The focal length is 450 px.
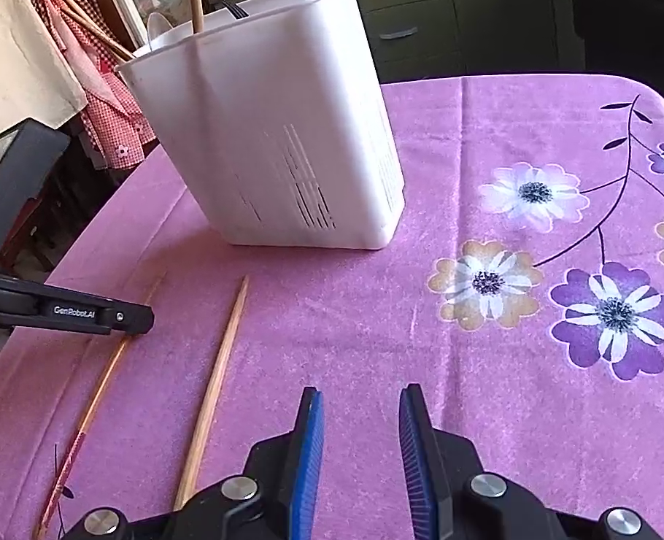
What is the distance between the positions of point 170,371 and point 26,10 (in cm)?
125.3

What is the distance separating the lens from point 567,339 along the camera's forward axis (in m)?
0.20

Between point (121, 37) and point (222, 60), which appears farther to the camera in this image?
point (121, 37)

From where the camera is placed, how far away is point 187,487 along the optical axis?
201 millimetres

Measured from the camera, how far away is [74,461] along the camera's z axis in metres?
0.24

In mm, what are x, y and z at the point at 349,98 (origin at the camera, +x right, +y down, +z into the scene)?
(8, -84, 209)

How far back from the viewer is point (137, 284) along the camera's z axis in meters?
0.34

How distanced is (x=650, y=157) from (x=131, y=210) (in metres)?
0.48

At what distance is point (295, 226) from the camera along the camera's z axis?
0.952 ft

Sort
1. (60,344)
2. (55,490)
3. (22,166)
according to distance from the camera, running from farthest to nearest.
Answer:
(60,344) → (55,490) → (22,166)

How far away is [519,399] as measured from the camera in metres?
0.18

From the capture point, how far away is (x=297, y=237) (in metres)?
0.30

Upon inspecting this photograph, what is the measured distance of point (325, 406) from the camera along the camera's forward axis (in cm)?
21.6

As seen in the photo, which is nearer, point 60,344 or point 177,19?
point 60,344

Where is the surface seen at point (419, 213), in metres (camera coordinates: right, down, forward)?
(0.058, -0.038, 0.295)

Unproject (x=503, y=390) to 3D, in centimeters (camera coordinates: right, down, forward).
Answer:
(7.9, 5.5, 19.1)

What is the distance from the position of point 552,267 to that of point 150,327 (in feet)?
0.86

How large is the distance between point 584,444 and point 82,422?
295 mm

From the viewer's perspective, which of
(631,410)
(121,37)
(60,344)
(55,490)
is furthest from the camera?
(121,37)

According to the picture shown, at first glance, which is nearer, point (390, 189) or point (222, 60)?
point (222, 60)

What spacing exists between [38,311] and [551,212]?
298mm

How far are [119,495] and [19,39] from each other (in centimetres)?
131.5

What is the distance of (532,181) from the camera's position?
0.931 ft
